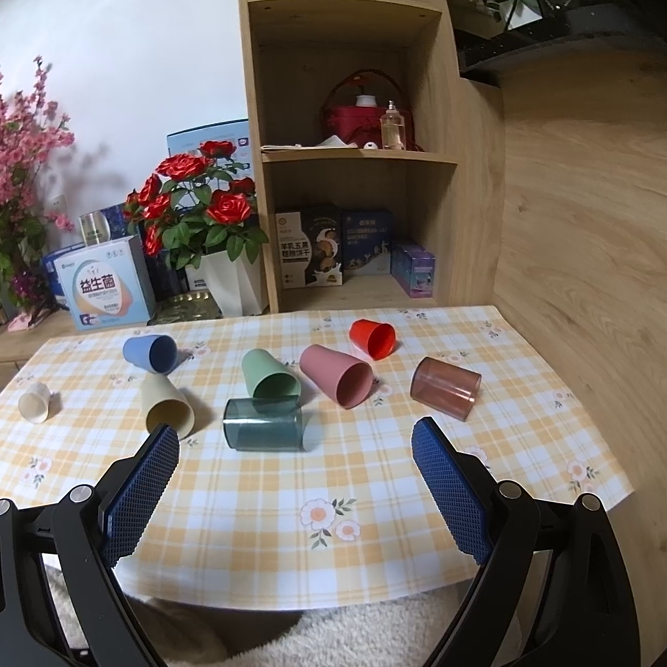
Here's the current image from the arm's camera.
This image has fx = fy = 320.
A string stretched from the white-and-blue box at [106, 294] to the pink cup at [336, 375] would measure sixty-nine centimetres.
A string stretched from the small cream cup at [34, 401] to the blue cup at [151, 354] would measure twenty-six centimetres.
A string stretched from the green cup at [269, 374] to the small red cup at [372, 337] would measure twenty-three centimetres.
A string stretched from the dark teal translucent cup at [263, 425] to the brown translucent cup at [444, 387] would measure twenty-five centimetres.
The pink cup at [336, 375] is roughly seven centimetres across.
